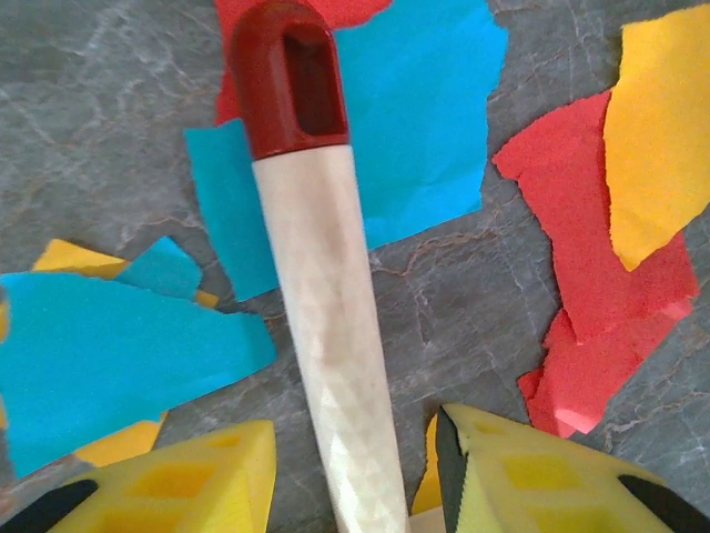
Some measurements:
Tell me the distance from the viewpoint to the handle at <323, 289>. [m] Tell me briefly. From the viewpoint of this photo, the handle at <323, 289> is 0.098 m away.
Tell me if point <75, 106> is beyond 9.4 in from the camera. no
